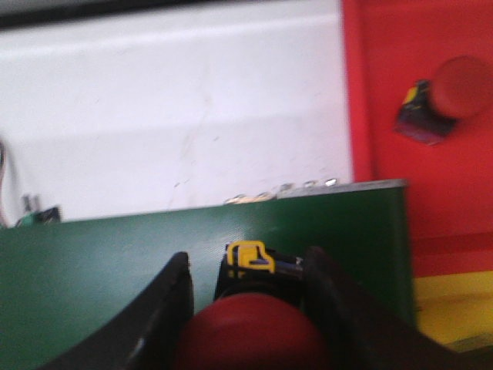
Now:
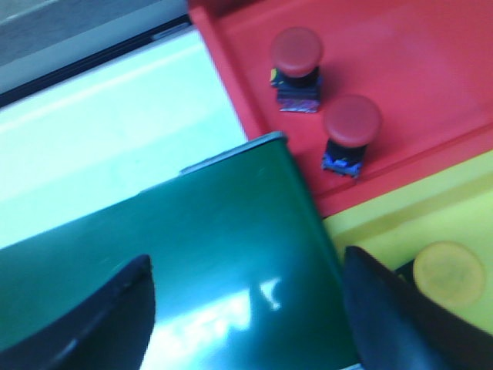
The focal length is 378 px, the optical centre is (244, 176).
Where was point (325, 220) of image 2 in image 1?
[414, 281]
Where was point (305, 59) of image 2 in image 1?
[467, 105]
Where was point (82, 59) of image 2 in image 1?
out of view
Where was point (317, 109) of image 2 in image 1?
[435, 144]
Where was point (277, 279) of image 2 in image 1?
hidden
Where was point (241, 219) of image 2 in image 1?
hidden
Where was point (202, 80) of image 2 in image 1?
[316, 64]
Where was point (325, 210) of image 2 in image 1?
[417, 268]
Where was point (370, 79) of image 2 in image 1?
out of view
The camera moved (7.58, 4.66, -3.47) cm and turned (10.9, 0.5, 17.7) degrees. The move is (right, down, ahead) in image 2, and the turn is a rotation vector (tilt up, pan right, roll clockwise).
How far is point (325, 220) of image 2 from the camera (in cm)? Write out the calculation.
Match in image 1: (414, 281)
Lens distortion: small
Corrected for the turn = (414, 281) rotated by (-10.9, -0.5, -17.7) degrees = (457, 300)
Parallax in x = 457 − 325 = 132 px
Pixels from centre = 457 − 244 = 213 px
Depth = (focal length × move right − pixels from centre × move ahead) ÷ parallax = (378 × 7.58 − 213 × (-3.47)) ÷ 132 = (2865.24 − (-739.11)) ÷ 132 = 3604.35 ÷ 132 = 27.3 cm
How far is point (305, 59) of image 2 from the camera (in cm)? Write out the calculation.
Match in image 1: (467, 105)
Lens distortion: small
Corrected for the turn = (467, 105) rotated by (-10.9, -0.5, -17.7) degrees = (435, 116)
Parallax in x = 435 − 305 = 130 px
Pixels from centre = 435 − 244 = 191 px
Depth = (focal length × move right − pixels from centre × move ahead) ÷ parallax = (378 × 7.58 − 191 × (-3.47)) ÷ 130 = (2865.24 − (-662.77)) ÷ 130 = 3528.01 ÷ 130 = 27.1 cm
